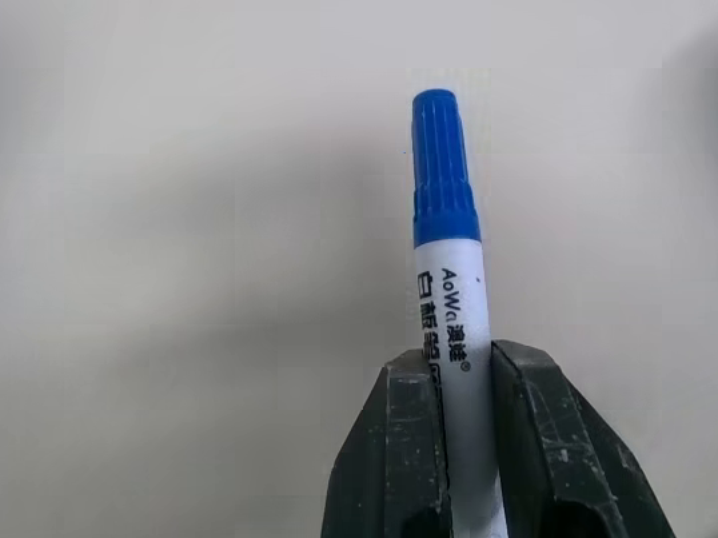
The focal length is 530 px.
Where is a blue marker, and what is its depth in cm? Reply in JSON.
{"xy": [449, 248], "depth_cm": 9.9}
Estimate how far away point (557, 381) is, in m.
0.079
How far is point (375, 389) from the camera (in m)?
0.082
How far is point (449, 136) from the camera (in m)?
0.105
